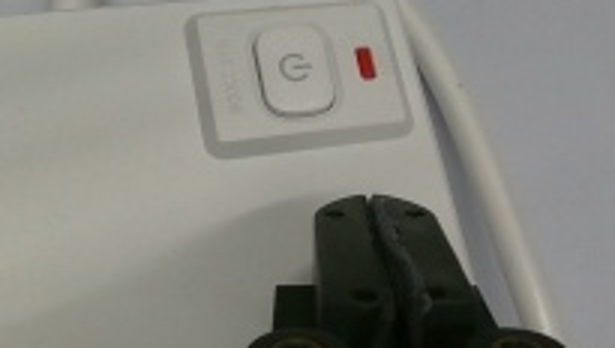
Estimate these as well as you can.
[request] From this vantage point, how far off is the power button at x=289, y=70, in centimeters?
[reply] 12cm.
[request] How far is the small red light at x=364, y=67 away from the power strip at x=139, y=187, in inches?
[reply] 2in.
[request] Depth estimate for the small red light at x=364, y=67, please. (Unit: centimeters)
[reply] 12cm.
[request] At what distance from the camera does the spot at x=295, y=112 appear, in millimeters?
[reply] 118mm.
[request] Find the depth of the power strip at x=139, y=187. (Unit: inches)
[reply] 4in.
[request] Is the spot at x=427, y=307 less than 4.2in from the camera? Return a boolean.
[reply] True
